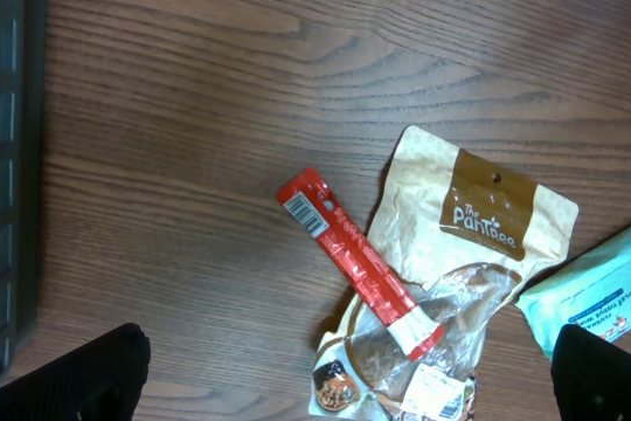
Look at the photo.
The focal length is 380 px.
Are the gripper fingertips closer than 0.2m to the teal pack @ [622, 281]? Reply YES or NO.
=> NO
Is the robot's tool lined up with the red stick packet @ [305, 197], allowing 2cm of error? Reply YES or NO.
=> NO
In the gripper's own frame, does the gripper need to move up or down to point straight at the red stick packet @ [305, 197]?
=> Move down.
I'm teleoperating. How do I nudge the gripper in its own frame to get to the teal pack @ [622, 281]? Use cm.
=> Go 21.7cm to the right, 10.7cm down and 17.0cm forward.
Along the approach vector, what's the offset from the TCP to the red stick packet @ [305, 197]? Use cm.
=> 17.1cm or so.
